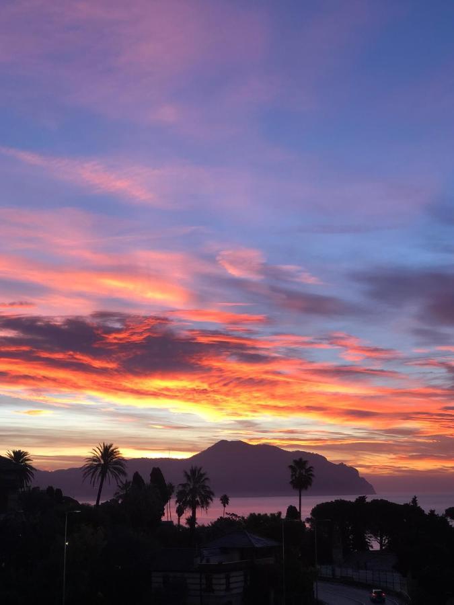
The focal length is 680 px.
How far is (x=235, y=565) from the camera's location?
76562mm

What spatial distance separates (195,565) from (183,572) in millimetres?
1454

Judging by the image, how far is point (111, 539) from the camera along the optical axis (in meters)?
78.9

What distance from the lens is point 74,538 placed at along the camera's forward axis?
72.9m

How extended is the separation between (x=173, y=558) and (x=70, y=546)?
1242 cm

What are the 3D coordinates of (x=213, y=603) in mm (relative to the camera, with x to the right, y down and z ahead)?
(-1451, 32470, 73250)

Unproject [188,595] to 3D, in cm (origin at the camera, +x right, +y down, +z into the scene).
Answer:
(-417, 3187, 7388)

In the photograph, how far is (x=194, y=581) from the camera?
74.1m

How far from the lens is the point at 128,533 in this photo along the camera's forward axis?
79.2 metres

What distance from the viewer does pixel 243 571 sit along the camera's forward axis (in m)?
77.8

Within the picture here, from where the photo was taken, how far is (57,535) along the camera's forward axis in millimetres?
77250

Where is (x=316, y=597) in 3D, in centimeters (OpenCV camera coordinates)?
(1049, 3459, 7962)

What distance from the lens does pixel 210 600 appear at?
73.5 metres

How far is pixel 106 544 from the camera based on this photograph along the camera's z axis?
256ft
